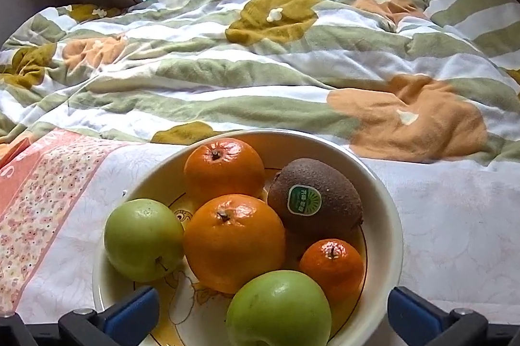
Q1. Nudge the orange at (234, 240) a little leftward in the picture: are the brown kiwi and the orange at (234, 240) then closer together or further apart?
A) closer together
B) further apart
A1. B

Q2. From the camera's view, can you rule out the orange at (234, 240) being to the left of the brown kiwi?
A) no
B) yes
A2. A

